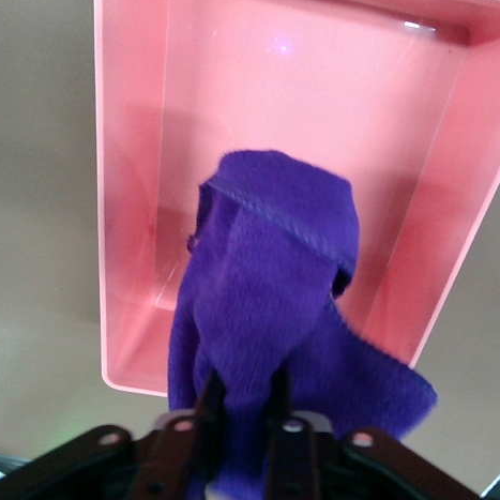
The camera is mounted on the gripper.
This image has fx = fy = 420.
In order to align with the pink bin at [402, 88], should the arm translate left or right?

Right

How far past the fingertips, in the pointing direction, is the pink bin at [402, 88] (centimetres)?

Approx. 17.4 centimetres

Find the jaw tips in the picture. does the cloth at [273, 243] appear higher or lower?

Higher

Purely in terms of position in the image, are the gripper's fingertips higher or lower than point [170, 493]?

Higher

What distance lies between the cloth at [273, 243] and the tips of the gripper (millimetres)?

Approx. 62 millimetres

